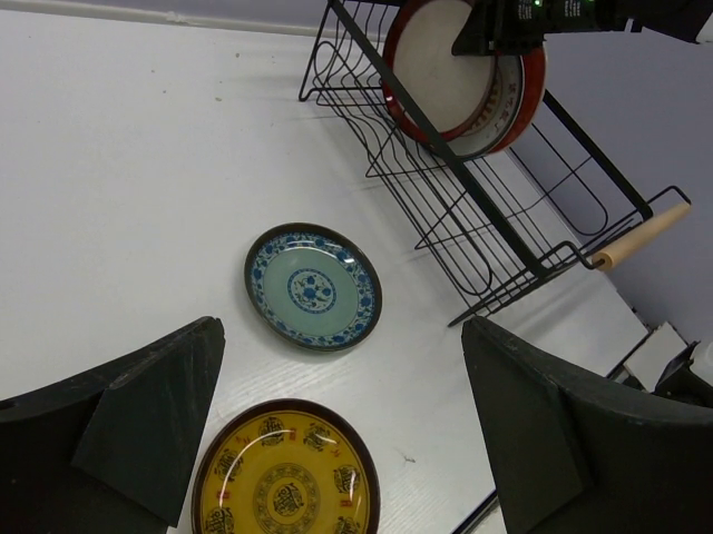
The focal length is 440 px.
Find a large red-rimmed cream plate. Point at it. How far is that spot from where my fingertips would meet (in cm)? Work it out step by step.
Where the fingertips would meet: at (342, 320), depth ≈ 14.9 cm
Large red-rimmed cream plate: at (536, 60), depth ≈ 55.0 cm
Forward = object depth − fingertip depth = 55.0 − 14.9 = 40.1 cm
Right of the fingertips ≈ 23.1 cm
Down from the fingertips ≈ -28.7 cm
Distance = √(forward² + right² + down²) = √(40.1² + 23.1² + (-28.7)²) = 54.5 cm
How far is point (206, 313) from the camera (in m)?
0.397
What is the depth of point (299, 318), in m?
0.434
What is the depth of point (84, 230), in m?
0.387
